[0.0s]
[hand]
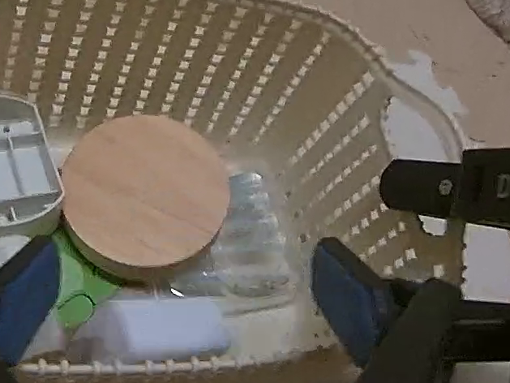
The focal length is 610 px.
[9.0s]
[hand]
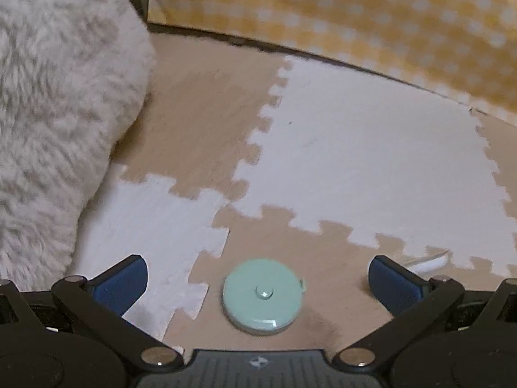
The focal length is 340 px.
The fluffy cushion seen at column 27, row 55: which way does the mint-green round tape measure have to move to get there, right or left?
left
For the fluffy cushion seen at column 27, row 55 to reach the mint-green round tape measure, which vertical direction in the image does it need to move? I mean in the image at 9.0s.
down
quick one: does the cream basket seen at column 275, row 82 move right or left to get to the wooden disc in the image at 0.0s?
left
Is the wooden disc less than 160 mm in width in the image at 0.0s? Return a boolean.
true
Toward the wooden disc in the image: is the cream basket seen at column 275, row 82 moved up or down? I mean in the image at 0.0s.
down
